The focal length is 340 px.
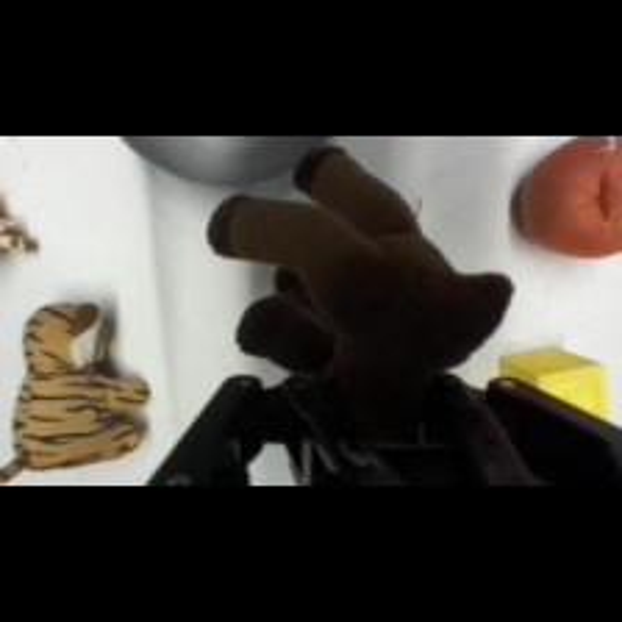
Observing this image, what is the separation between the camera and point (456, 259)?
30.8cm

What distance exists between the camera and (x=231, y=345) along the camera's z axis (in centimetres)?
31.2

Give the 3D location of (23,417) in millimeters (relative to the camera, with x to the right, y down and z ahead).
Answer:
(-212, 76, 247)

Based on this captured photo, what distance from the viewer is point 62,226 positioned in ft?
0.936

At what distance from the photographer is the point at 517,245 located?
0.309 meters

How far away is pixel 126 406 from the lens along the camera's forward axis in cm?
29.2

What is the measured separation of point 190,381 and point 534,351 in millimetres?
332

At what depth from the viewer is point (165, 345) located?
0.308 m

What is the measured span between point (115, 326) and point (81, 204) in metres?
0.107

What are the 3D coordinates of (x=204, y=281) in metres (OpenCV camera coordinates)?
(-0.096, -0.030, 0.300)

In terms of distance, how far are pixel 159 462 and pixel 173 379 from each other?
88 mm

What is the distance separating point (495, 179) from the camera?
0.297 metres

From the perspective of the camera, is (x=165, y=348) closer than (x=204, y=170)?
No

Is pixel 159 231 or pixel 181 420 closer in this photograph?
pixel 159 231

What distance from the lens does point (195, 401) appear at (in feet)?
1.049

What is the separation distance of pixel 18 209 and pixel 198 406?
227 mm

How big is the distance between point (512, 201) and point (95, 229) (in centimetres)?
36.6

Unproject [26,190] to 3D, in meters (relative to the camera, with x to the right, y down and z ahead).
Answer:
(-0.237, -0.104, 0.279)

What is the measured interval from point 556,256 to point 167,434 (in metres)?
0.405

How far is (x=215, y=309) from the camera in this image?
1.000 ft

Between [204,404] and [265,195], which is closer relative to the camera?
[265,195]
